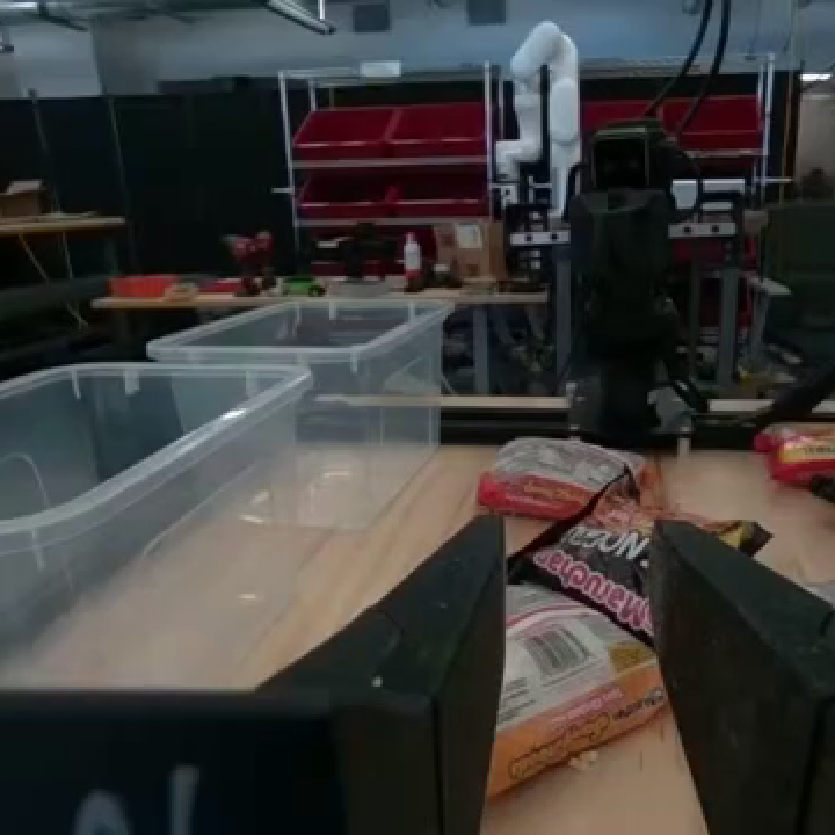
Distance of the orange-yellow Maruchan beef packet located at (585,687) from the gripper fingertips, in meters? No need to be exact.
0.26

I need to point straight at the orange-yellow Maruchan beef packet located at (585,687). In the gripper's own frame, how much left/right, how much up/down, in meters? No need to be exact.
right 0.02 and down 0.18

